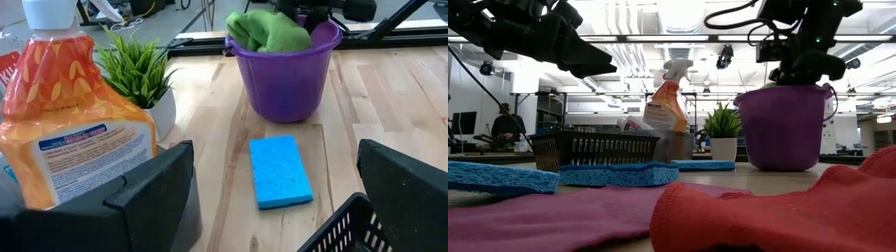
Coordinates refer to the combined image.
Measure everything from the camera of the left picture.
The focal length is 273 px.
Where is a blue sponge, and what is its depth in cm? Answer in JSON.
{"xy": [280, 170], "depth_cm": 33.2}
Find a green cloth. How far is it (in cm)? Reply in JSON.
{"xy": [267, 29], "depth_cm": 36.5}
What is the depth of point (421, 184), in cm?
7.2
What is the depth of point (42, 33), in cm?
19.1
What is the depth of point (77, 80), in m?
0.206
